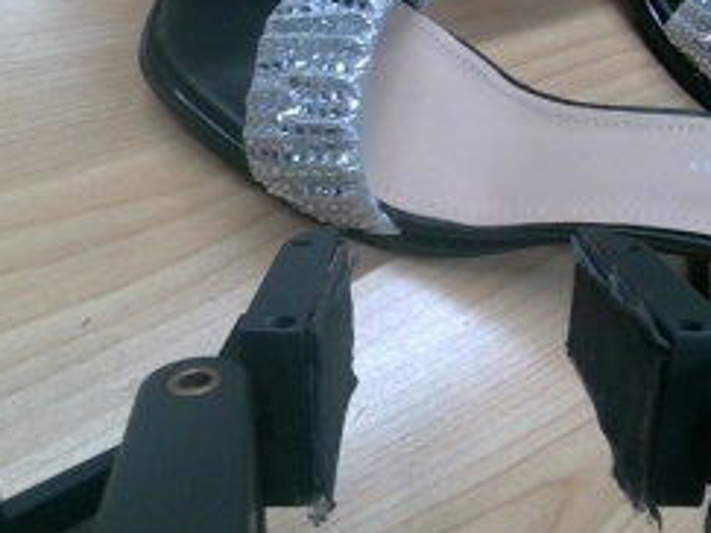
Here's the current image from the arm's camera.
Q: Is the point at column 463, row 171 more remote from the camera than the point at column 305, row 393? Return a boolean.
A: true
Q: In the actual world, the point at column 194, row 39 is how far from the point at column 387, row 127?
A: 6.0 cm
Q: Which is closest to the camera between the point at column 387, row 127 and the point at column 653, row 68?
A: the point at column 387, row 127
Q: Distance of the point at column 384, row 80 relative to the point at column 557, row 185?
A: 6.2 cm
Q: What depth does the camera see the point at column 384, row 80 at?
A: 19.7 cm
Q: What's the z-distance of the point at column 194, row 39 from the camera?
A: 18.8 cm
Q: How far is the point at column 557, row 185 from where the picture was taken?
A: 17.9 cm
